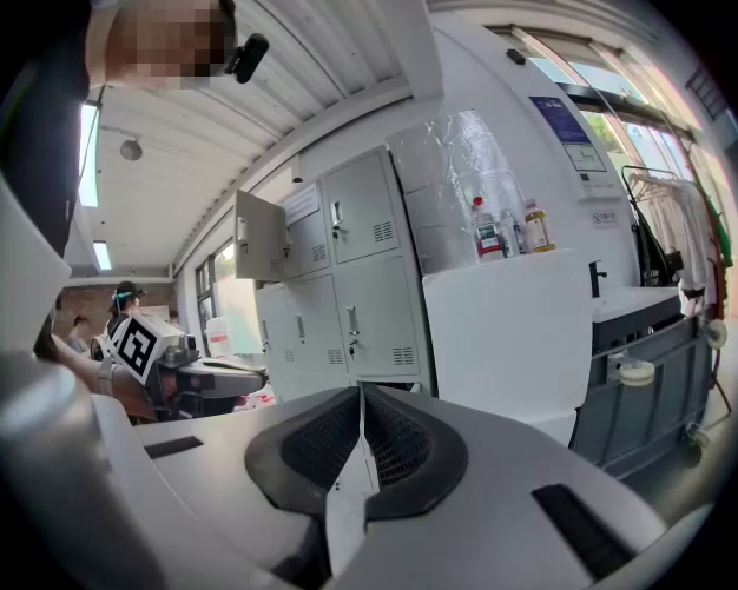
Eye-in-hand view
> Pixel (422,273) to pixel (402,422), how far? [inches]
24.1
> Work out whether pixel (434,216) or pixel (241,332) is the more distant one.
pixel (241,332)
> Estimate depth: pixel (420,318). [inches]
23.0
> In this picture, how far from the camera is pixel (422,273)? [inches]
25.1
> Of the two, pixel (402,422) and pixel (212,278), which is closest to the camera?
pixel (402,422)
> What depth does the camera see pixel (281,181) at? [inches]
61.6
> Straight-line distance, pixel (212,278) to pixel (281,181)? [inches]
98.8
